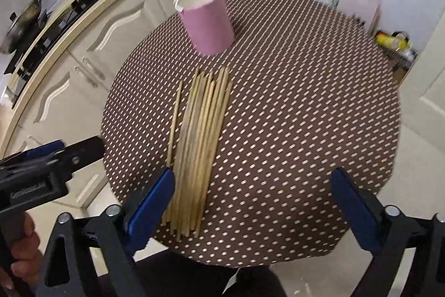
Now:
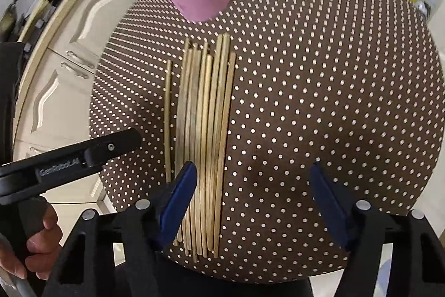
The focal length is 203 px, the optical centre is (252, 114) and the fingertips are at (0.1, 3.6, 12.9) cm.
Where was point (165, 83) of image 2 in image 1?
[176, 98]
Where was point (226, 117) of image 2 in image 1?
[220, 127]
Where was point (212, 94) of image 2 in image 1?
[211, 110]
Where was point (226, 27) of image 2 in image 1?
[228, 62]
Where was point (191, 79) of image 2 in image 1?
[196, 98]
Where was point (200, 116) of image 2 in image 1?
[200, 125]
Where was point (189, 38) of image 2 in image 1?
[198, 67]
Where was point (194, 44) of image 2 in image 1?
[202, 72]
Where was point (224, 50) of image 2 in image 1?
[224, 79]
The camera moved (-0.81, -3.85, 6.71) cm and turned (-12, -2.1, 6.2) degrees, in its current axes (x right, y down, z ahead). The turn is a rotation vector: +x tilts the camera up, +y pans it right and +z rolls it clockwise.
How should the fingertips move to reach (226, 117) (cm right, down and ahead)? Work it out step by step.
Same point in image 1: (220, 127)
Lens distortion: small
With the camera's turn undone = (220, 127) rotated by (12, 2.1, -6.2) degrees = (227, 87)
Parallax in y = 87 - 117 = -30 px
Pixels from centre = 87 - 114 = -27 px
Depth = (focal length * move down - pixels from centre * move ahead) / parallax = (203 * (-3.85) - (-27) * 6.71) / (-30) = (-781.55 - (-181.17)) / (-30) = -600.38 / (-30) = 20.0 cm
Right of the camera = (x - centre x) * depth / focal length = (226 - 252) * 20.0 / 203 = -2.6 cm
Down from the camera = (y - centre y) * depth / focal length = (117 - 114) * 20.0 / 203 = 0.3 cm
From the fingertips = (right, down, depth) - fingertips = (-2.6, 0.3, 20.0) - (0.1, 3.6, 12.9) = (-2.7, -3.3, 7.1) cm
Between the fingers? no
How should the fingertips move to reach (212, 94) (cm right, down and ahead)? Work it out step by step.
Same point in image 1: (211, 110)
Lens distortion: small
With the camera's turn undone = (211, 110) rotated by (12, 2.1, -6.2) degrees = (215, 71)
Parallax in y = 71 - 94 = -23 px
Pixels from centre = 71 - 114 = -43 px
Depth = (focal length * move down - pixels from centre * move ahead) / parallax = (203 * (-3.85) - (-43) * 6.71) / (-23) = (-781.55 - (-288.53)) / (-23) = -493.02 / (-23) = 21.4 cm
Right of the camera = (x - centre x) * depth / focal length = (212 - 252) * 21.4 / 203 = -4.2 cm
Down from the camera = (y - centre y) * depth / focal length = (94 - 114) * 21.4 / 203 = -2.1 cm
From the fingertips = (right, down, depth) - fingertips = (-4.2, -2.1, 21.4) - (0.1, 3.6, 12.9) = (-4.3, -5.7, 8.5) cm
Between the fingers? no
